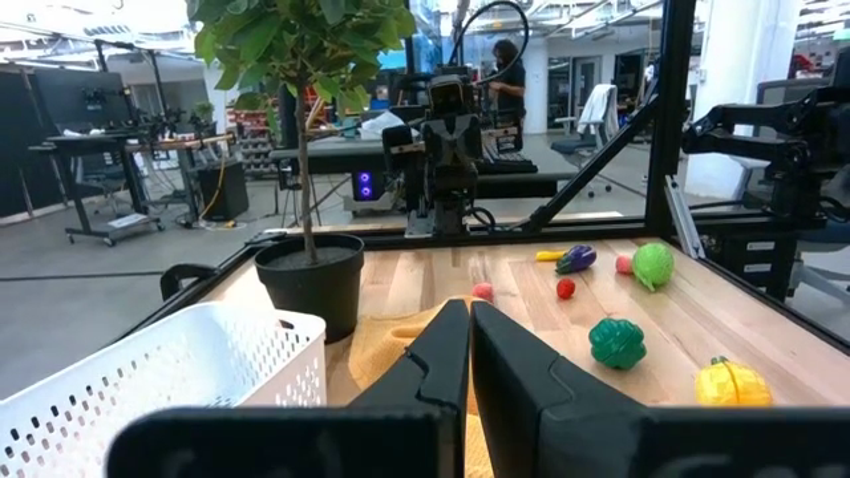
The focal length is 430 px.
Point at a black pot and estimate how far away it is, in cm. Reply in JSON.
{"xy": [311, 290], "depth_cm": 46.7}
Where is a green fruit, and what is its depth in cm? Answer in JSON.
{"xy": [654, 256], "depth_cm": 58.0}
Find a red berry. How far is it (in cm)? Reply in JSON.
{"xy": [565, 284], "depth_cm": 57.2}
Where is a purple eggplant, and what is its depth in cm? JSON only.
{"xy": [579, 258], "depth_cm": 64.5}
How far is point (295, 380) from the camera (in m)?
0.301
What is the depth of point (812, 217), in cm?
75.1
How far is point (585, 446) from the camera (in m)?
0.044
